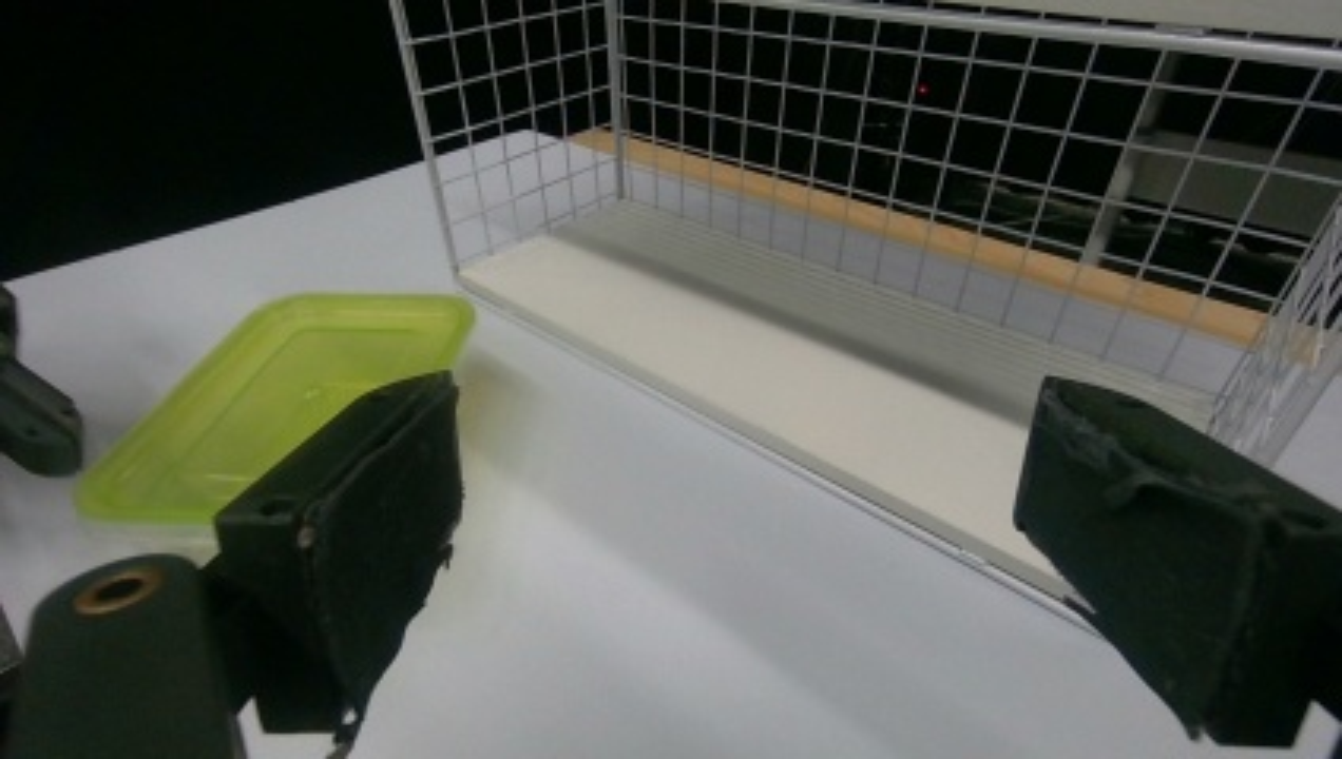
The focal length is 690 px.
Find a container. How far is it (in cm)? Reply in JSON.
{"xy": [270, 396], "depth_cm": 31.1}
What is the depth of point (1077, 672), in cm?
23.2
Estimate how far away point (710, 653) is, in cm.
23.9
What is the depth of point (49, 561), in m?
0.274
